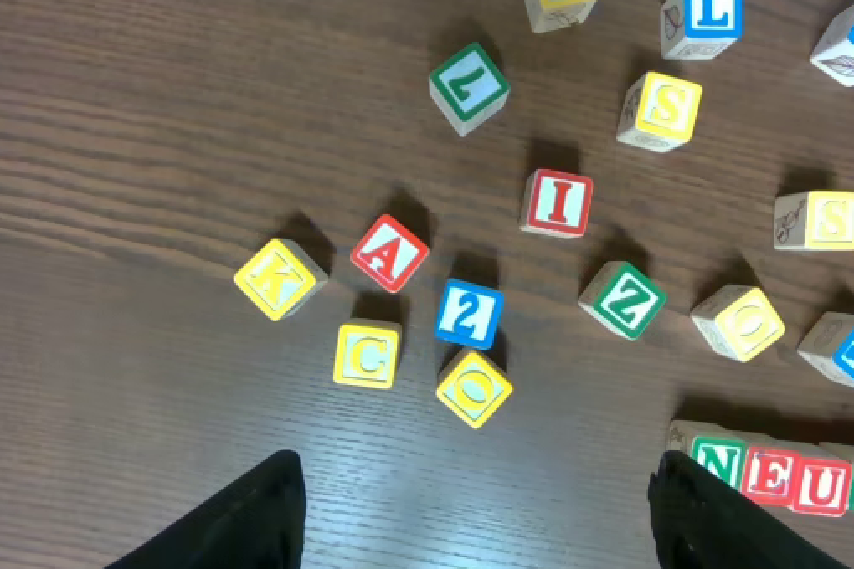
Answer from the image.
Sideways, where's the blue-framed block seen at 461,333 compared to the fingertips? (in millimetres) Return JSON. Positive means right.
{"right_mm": -6}
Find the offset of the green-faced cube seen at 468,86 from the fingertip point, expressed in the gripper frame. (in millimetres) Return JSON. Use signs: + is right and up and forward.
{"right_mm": -3, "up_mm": 45, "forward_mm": 214}
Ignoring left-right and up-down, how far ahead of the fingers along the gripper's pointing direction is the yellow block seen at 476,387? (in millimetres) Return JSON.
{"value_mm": 156}
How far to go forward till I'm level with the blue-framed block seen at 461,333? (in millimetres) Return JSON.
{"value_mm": 165}
